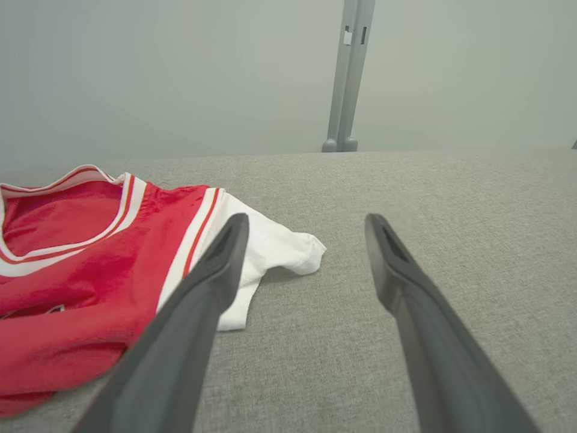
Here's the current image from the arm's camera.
Where along the depth axis is the jersey at 51,282, counting from the camera?
17.3 cm
Tell me the distance from the camera to the surface at 273,186.
30.6 cm
distance from camera to the surface at 45,382?
13.4 cm
Which object has the greater depth, the surface at 76,119 or the surface at 557,358?
The surface at 76,119
From the camera's point of view, is the surface at 223,14 or the surface at 268,371 farther away?
The surface at 223,14
Determine the distance from the jersey at 51,282 to the surface at 45,382.
6.0 cm
How far does the camera sit from the surface at 50,136?
54.5 cm
